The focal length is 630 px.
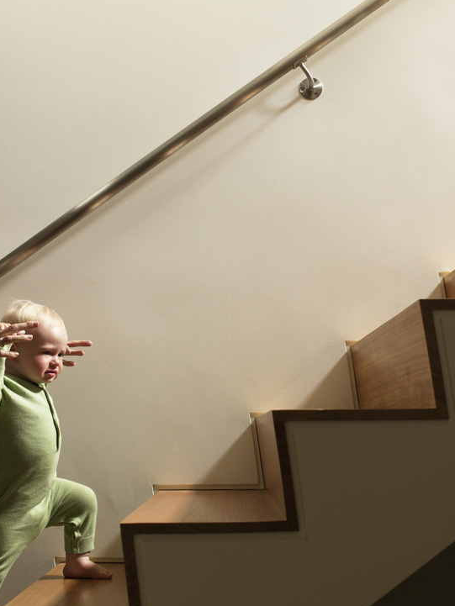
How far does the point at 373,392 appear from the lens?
1194mm

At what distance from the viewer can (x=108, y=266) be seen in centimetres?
139

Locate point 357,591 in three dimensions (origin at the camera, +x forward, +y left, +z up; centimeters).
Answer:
(78, -16, -36)

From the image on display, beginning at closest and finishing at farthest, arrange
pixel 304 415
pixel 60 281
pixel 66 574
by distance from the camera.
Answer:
pixel 304 415 < pixel 66 574 < pixel 60 281

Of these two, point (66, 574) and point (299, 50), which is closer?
point (66, 574)

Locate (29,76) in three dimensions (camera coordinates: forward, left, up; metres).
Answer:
(1.47, 0.46, 0.52)

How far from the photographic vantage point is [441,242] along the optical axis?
1.43m

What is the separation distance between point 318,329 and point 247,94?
21.3 inches

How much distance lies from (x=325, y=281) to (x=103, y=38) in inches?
30.3

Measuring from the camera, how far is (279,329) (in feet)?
4.52

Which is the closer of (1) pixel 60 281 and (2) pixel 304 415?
(2) pixel 304 415

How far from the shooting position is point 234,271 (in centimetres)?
140

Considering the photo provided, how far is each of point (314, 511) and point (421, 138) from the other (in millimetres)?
997

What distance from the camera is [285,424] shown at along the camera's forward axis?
0.81 metres

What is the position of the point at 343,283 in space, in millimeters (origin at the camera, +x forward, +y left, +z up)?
(1398, -258, 43)

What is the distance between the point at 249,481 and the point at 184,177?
684 millimetres

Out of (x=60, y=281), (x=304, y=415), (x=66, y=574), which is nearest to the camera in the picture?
(x=304, y=415)

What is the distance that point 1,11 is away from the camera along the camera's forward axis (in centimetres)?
150

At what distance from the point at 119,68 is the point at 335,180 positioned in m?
0.57

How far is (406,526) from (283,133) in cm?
96

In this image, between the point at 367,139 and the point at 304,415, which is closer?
the point at 304,415

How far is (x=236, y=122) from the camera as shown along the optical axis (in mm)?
1461

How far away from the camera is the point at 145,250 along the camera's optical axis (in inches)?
55.1
